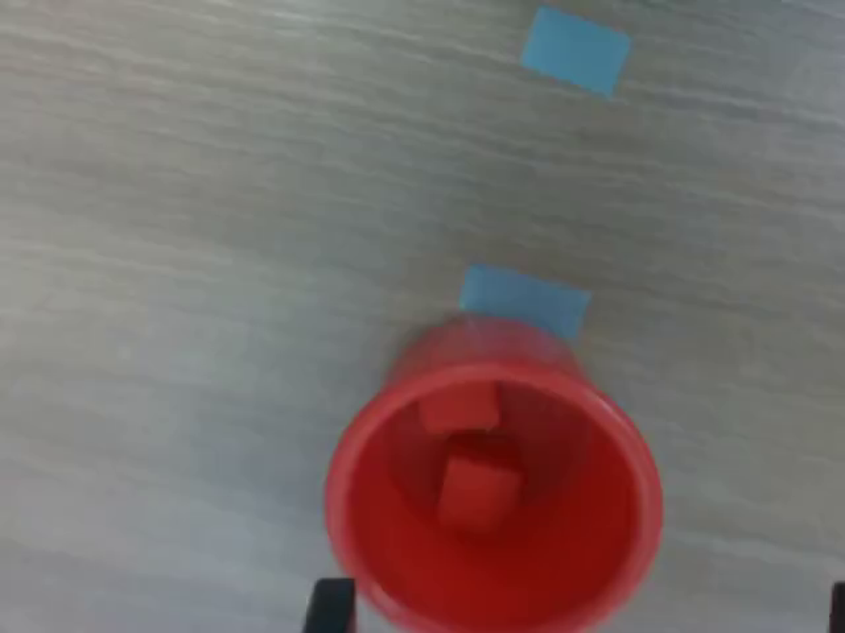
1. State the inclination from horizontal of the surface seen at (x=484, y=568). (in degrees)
88
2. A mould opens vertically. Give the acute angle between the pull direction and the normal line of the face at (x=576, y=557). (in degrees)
87
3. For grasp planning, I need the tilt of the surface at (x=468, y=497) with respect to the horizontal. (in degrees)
8
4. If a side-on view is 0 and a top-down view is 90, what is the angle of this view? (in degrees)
72
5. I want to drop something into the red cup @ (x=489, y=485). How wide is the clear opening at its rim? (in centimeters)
8.4
